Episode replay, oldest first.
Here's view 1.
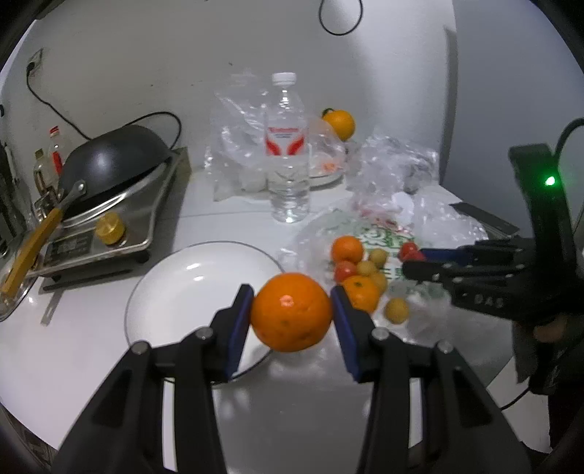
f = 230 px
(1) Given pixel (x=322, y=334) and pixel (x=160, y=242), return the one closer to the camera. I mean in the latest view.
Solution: Pixel (x=322, y=334)
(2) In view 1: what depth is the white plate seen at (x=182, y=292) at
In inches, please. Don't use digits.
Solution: Nine inches
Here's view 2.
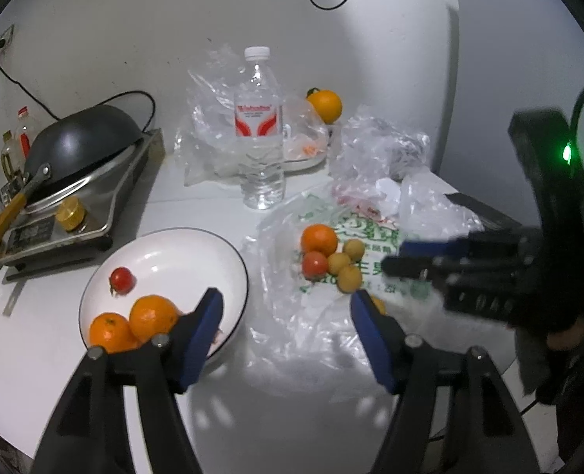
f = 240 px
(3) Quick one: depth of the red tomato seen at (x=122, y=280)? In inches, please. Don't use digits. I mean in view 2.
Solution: Eight inches
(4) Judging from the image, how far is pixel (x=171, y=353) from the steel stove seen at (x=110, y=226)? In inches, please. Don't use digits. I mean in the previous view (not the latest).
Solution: Nine inches
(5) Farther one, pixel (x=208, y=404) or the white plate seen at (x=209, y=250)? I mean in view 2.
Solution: The white plate seen at (x=209, y=250)
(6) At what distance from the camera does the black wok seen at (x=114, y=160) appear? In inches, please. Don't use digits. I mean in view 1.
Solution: Twelve inches
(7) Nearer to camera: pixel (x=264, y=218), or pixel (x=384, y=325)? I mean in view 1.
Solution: Pixel (x=384, y=325)
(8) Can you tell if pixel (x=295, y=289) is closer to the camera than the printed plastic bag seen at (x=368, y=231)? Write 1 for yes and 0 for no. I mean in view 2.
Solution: 1
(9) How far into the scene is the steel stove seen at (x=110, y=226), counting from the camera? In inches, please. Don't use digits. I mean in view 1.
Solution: Eight inches
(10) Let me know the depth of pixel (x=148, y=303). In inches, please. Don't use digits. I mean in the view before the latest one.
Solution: Eight inches
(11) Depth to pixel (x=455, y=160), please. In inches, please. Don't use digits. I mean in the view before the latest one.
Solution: Twenty-one inches
